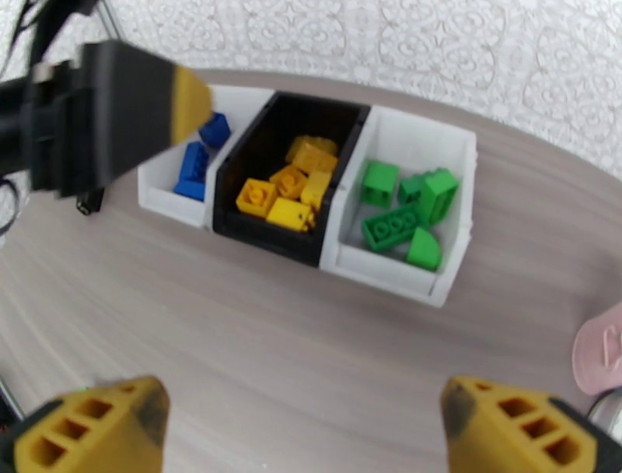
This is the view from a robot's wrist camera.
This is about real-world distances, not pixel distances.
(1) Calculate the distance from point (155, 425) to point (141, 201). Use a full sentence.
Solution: Point (155, 425) and point (141, 201) are 34.2 centimeters apart.
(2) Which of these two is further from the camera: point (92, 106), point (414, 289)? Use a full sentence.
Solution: Between point (92, 106) and point (414, 289), the greater distance from the camera belongs to point (414, 289).
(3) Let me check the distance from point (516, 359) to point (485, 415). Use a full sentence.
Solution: Going straight from point (516, 359) to point (485, 415) covers 26.3 centimeters.
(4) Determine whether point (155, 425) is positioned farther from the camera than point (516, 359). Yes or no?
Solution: No.
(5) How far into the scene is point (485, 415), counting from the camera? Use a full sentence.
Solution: The camera is separated from point (485, 415) by 6.4 centimeters.
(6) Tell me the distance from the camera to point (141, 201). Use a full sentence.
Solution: Point (141, 201) is at a depth of 36.3 centimeters.
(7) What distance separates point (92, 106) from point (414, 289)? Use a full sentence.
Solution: The distance of point (92, 106) from point (414, 289) is about 27.0 centimeters.
